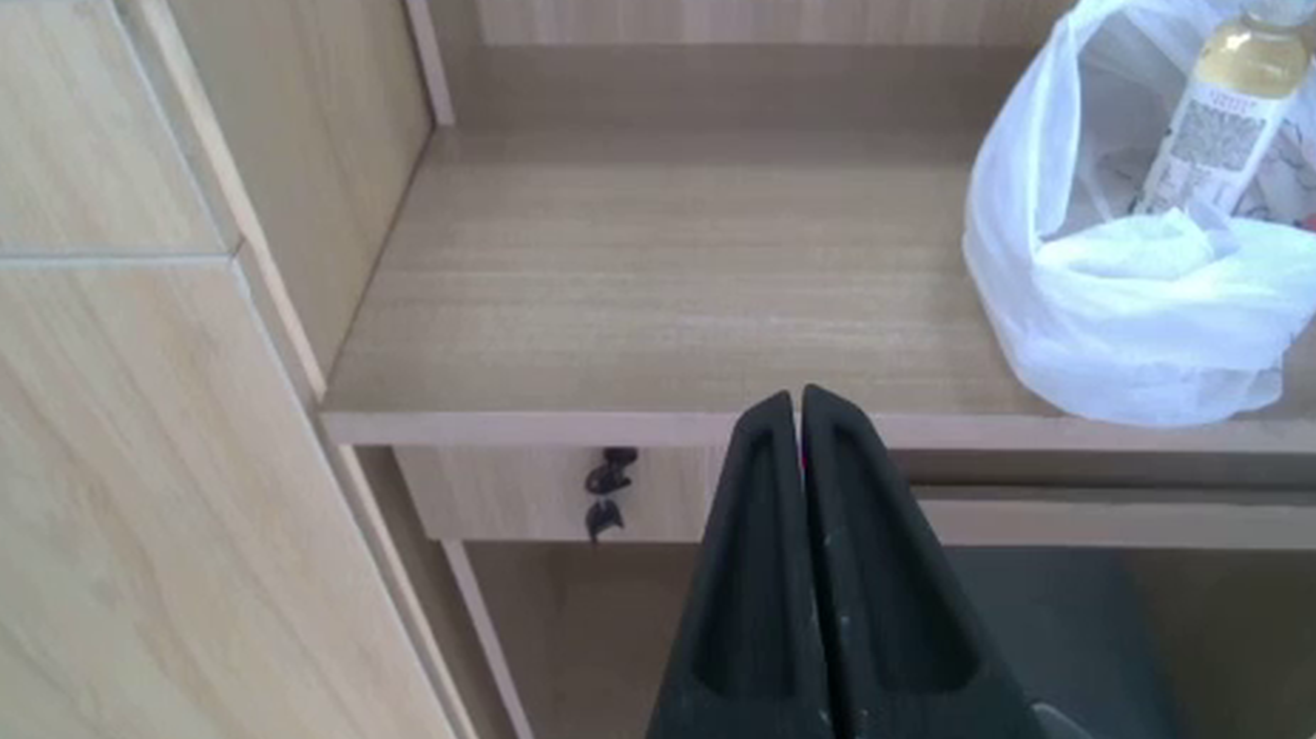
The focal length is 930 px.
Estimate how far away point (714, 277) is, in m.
0.568
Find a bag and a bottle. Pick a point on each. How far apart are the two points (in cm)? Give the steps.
Bag: pixel (1149, 308), depth ≈ 44.6 cm
Bottle: pixel (1252, 66), depth ≈ 50.3 cm
Gap in the image plane ≈ 16.6 cm
Depth gap = 50.3 - 44.6 = 5.7 cm
Straight-line distance = sqrt(gap in the image plane^2 + depth gap^2) = sqrt(16.6^2 + 5.7^2) = 17.6 cm
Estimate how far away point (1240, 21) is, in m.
0.502
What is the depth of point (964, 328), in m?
0.543
